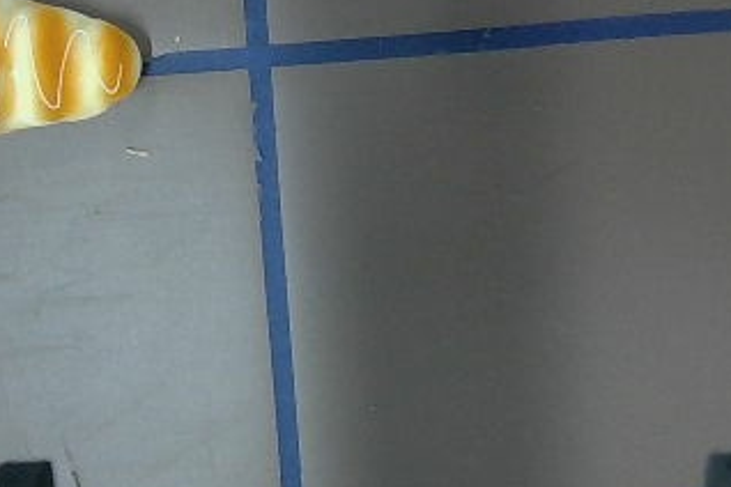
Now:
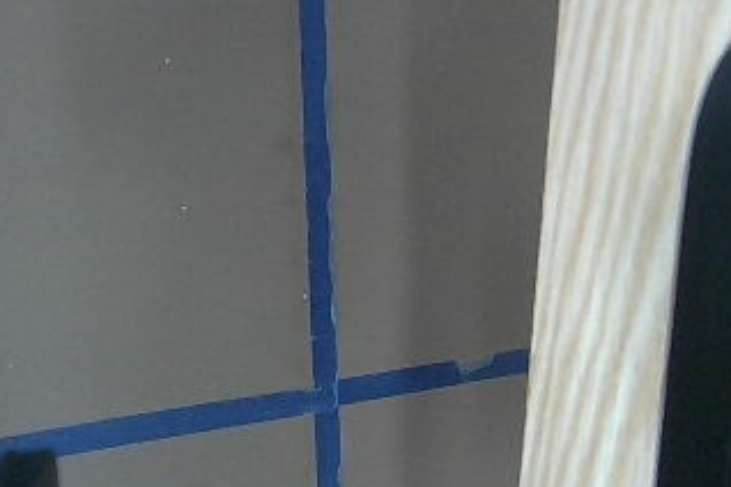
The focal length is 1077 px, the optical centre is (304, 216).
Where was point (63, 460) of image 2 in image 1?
[591, 45]
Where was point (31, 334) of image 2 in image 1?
out of view
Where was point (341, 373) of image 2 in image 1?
out of view
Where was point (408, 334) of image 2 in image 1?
out of view
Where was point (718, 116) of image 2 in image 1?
out of view
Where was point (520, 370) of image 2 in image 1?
out of view
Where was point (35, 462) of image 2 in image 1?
on the gripper
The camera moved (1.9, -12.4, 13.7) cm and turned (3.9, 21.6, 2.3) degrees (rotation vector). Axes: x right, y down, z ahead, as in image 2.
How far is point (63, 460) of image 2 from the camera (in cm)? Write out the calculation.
In image 1: (591, 45)
Lens distortion: small
Without the rotation = (591, 45) rotated by (-3.9, -21.6, -2.3) degrees = (172, 121)
Disparity in y = 121 - 460 = -339 px
Pixels from centre = 121 - 216 = -95 px
Depth = (focal length * move down - pixels from centre * move ahead) / disparity = (1077 * (-12.4) - (-95) * 13.7) / (-339) = (-13354.8 - (-1301.5)) / (-339) = -12053.3 / (-339) = 35.6 cm
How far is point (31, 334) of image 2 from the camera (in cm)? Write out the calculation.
In image 1: out of view, so can't triangulate
Depth ~ 34.6 cm
